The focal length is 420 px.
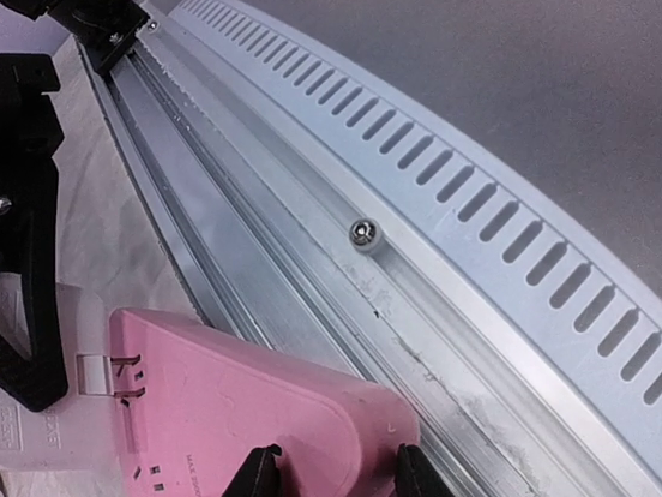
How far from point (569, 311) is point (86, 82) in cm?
41.8

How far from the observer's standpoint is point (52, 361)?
0.109 m

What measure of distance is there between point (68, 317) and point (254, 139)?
11.8cm

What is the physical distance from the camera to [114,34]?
0.309 metres

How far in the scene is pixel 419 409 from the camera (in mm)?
128

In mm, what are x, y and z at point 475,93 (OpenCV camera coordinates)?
(57, -62, 155)

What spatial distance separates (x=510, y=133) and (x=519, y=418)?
3.89 inches

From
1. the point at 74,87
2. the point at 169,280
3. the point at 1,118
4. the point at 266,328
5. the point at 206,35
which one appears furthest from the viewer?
the point at 74,87

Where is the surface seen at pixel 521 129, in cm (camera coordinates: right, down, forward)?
(7.0, -4.4, 14.2)

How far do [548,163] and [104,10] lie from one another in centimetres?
37.7

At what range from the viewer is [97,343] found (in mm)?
131

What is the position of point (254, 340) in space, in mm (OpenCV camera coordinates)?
(-30, 36, 164)

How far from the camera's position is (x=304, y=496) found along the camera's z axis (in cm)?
8.7

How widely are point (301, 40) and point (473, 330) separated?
17.2 cm

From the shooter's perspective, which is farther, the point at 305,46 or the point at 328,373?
the point at 305,46

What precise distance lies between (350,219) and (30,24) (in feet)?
1.963

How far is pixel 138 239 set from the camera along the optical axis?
21.7 cm

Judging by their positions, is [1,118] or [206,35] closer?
[1,118]

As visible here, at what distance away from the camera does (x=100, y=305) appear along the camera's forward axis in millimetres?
138

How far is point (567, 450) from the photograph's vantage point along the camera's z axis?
10.3 cm

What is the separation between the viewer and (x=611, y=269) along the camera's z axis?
114 mm

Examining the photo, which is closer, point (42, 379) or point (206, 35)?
point (42, 379)

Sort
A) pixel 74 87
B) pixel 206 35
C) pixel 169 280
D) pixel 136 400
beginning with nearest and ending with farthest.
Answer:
pixel 136 400, pixel 169 280, pixel 206 35, pixel 74 87
